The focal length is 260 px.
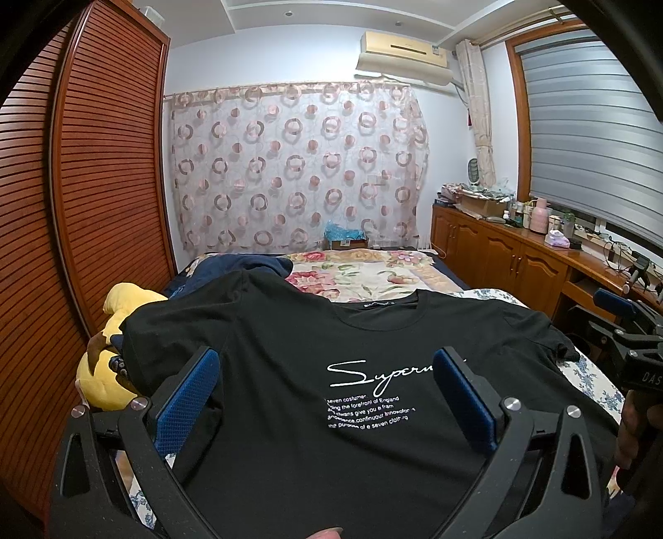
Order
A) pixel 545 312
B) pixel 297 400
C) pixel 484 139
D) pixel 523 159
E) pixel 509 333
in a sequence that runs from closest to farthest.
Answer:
1. pixel 297 400
2. pixel 509 333
3. pixel 545 312
4. pixel 523 159
5. pixel 484 139

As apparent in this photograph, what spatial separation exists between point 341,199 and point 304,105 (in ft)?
2.798

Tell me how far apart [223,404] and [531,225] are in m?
1.863

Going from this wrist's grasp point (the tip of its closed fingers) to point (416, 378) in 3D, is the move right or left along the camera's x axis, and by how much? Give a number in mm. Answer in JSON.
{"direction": "right", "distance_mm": 109}

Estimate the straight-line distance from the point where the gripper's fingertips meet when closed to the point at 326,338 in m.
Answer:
0.235

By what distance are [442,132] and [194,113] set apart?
84.35 inches

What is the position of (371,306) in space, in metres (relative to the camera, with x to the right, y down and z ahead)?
(0.077, 0.047, 0.447)

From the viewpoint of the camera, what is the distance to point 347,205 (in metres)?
2.053

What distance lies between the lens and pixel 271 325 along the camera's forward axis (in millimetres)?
323

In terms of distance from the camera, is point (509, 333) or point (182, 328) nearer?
point (182, 328)

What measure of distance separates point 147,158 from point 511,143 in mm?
2380

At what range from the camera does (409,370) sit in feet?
0.980

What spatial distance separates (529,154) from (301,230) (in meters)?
1.971

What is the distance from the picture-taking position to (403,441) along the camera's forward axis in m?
0.203

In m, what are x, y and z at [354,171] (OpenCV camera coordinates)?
(0.222, -0.881, 1.951)

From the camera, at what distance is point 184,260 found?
202.9 cm

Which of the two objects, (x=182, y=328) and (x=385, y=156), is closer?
(x=182, y=328)

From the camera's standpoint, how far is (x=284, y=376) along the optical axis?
0.274 meters

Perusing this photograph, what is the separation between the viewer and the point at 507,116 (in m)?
1.350

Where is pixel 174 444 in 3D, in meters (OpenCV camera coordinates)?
(-0.053, 0.057, 0.064)

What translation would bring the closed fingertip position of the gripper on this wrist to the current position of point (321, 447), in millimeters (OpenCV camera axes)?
(-5, 121, 71)

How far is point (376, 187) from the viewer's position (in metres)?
2.010

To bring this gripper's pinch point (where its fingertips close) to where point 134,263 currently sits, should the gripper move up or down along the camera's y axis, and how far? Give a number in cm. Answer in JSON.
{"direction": "up", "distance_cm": 9.7}

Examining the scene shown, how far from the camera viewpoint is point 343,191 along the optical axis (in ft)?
6.599

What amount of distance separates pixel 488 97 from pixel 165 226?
8.388ft

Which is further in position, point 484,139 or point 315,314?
point 484,139

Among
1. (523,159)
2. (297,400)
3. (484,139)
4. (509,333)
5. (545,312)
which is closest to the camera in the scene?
(297,400)
